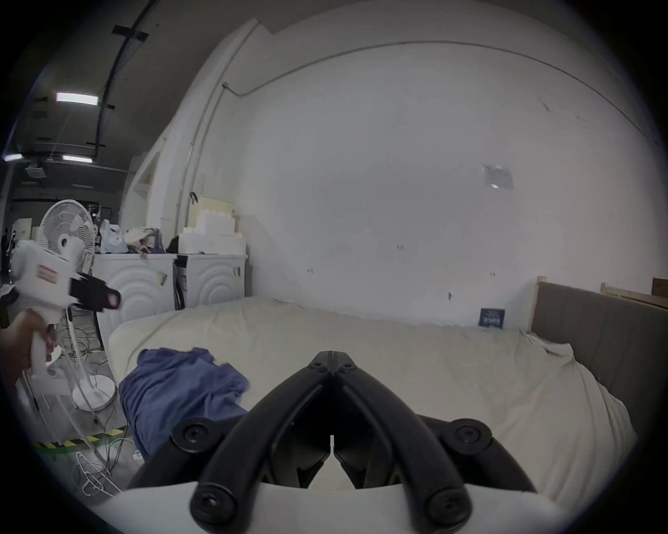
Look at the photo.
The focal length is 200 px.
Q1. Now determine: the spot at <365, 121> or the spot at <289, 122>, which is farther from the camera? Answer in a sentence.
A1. The spot at <289, 122> is further.

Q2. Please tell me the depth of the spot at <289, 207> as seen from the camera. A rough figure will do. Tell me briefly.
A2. Roughly 1.5 m from the viewpoint.

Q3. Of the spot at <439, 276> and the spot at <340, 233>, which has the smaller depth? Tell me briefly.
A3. Going with the spot at <439, 276>.

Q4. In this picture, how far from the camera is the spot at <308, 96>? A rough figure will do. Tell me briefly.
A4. Maybe 1.4 m.

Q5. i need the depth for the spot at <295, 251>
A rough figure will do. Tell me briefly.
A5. Somewhere near 1.5 m.

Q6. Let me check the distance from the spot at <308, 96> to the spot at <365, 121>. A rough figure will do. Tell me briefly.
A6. roughly 0.8 m

